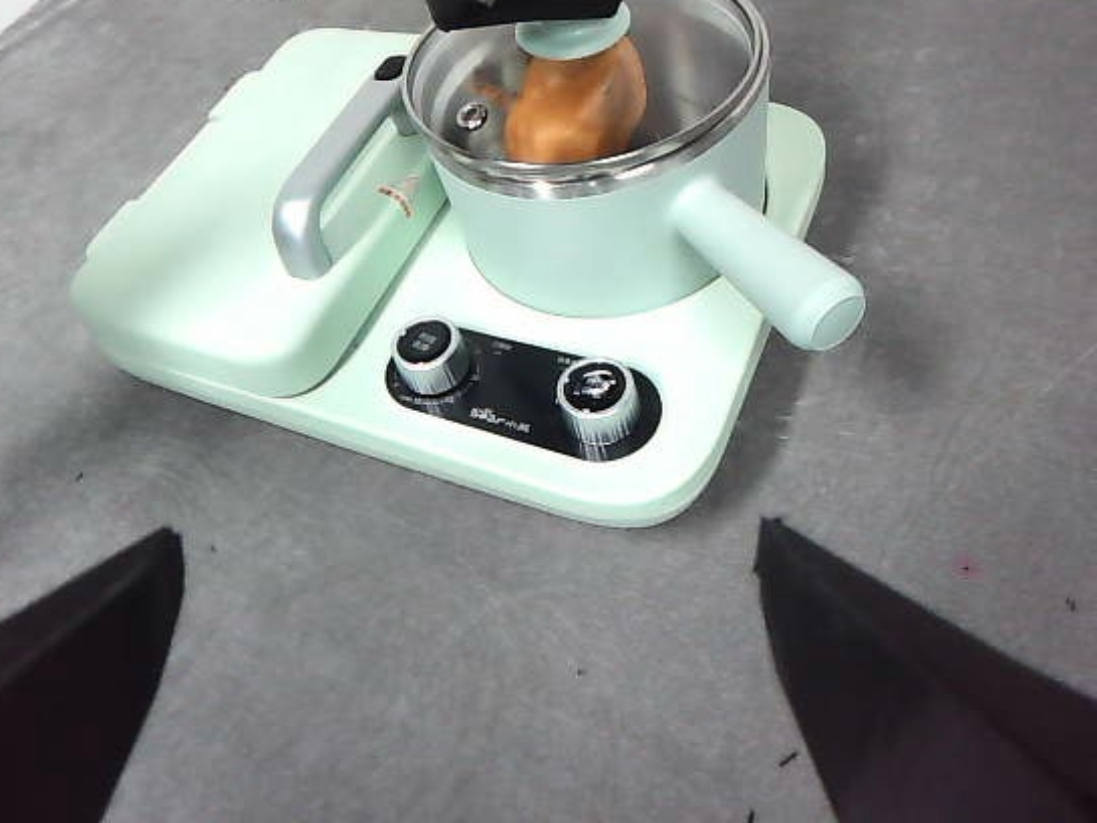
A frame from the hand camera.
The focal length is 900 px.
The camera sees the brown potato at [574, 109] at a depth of 41.1 centimetres.
